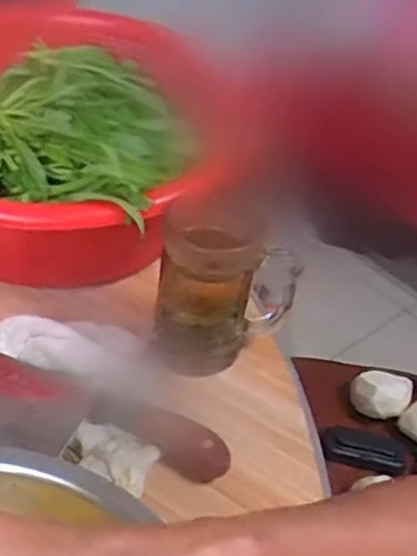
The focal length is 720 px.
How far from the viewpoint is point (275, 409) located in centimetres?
58.4

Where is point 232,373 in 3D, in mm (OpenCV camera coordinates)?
(21, 82, 615)

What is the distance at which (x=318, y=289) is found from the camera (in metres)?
1.816

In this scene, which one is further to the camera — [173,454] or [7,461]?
[173,454]

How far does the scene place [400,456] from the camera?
36.46 inches

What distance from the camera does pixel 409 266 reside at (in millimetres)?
1949

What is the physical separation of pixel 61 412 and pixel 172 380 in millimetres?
94

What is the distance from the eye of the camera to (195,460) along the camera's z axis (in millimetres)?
526

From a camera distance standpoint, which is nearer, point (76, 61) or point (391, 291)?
point (76, 61)

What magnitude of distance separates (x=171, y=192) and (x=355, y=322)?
133.0 cm

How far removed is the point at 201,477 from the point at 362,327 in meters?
1.362

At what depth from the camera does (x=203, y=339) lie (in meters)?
0.569

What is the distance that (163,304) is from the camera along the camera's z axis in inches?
22.82

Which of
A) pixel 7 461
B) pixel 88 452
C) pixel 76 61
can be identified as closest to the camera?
pixel 7 461

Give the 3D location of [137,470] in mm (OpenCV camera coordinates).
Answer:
(-51, 139, 508)

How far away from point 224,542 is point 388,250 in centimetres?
175.9

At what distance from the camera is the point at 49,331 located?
575 mm

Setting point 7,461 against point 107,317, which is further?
point 107,317

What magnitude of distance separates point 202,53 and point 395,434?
0.898m

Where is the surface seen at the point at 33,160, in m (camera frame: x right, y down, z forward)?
(-0.137, -0.092, 0.569)

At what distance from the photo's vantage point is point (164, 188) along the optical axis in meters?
0.580

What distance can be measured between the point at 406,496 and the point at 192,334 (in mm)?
239

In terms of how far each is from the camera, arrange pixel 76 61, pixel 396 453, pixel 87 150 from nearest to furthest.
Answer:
pixel 87 150 → pixel 76 61 → pixel 396 453
